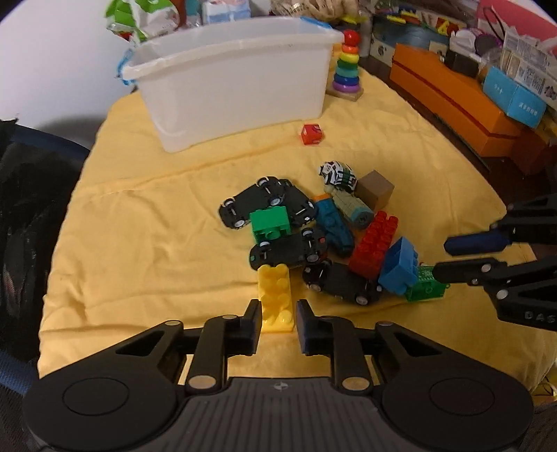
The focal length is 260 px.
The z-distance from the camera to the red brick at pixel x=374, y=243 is 0.20 m.
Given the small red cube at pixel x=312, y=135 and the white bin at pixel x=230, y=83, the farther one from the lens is the small red cube.
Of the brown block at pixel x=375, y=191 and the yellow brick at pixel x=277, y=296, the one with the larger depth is the brown block.
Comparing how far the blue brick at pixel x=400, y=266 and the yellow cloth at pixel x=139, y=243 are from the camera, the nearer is the blue brick.
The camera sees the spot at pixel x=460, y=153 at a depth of 0.32 m.
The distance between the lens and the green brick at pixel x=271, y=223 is 0.22 m.
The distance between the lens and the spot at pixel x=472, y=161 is 0.33 m.
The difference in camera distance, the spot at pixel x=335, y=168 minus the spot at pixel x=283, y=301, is 0.08 m.
